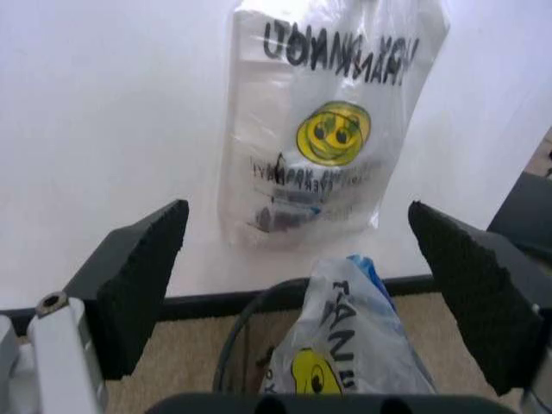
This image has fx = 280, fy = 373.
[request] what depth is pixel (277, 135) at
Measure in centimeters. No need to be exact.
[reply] 40cm or so.
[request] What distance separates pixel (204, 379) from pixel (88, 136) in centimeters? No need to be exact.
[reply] Roughly 37cm in a straight line.
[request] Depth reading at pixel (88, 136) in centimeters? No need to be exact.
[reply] That's 38cm.
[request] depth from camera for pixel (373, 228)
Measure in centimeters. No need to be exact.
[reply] Looks like 60cm.
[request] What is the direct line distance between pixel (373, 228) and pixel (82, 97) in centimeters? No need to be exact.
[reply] ~54cm
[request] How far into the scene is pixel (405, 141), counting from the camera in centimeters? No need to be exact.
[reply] It's roughly 51cm from the lens.
